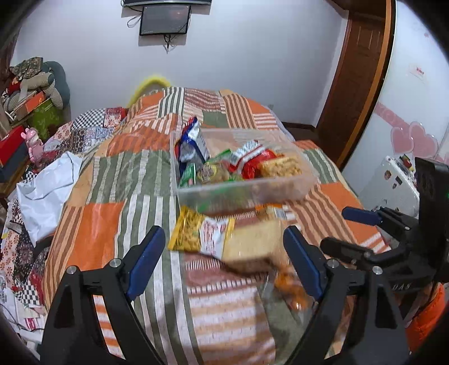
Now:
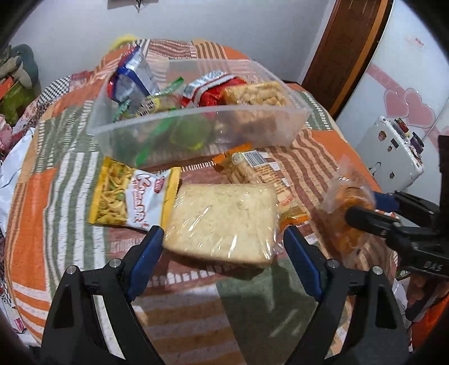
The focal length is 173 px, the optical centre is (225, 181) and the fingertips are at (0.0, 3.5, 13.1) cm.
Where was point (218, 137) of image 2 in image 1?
[254, 194]
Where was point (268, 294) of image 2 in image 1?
[288, 296]
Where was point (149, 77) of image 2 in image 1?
[203, 144]
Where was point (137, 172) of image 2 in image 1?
[206, 218]
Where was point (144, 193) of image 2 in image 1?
[213, 233]
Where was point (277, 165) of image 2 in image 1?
[293, 215]
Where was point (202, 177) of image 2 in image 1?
[245, 223]
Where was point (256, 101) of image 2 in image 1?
[282, 172]
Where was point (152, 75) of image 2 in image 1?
[204, 141]
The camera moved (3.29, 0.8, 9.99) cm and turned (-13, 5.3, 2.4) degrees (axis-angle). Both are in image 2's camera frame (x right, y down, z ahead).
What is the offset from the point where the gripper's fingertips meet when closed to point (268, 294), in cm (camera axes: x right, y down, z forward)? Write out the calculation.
Same point in image 1: (288, 296)
Lens distortion: too large to triangulate
Depth by eye ~ 11.4 cm
Right of the camera ~ 3.5 cm
Down from the camera ~ 9.1 cm
From the fingertips = (right, down, depth) - fingertips = (3.5, 9.1, 11.4) - (0.0, 3.5, 13.1) = (3.5, 5.6, -1.7) cm
Would closing now pinch that exact spot? no
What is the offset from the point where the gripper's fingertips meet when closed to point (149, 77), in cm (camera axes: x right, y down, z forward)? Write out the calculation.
Same point in image 1: (203, 144)
Lens distortion: too large to triangulate
Depth by eye ~ 19.7 cm
Right of the camera ~ -10.9 cm
Down from the camera ~ -14.9 cm
From the fingertips = (right, down, depth) - fingertips = (-10.9, -14.9, 19.7) - (0.0, 3.5, 13.1) = (-10.9, -18.4, 6.6) cm
Would closing now pinch that exact spot? no
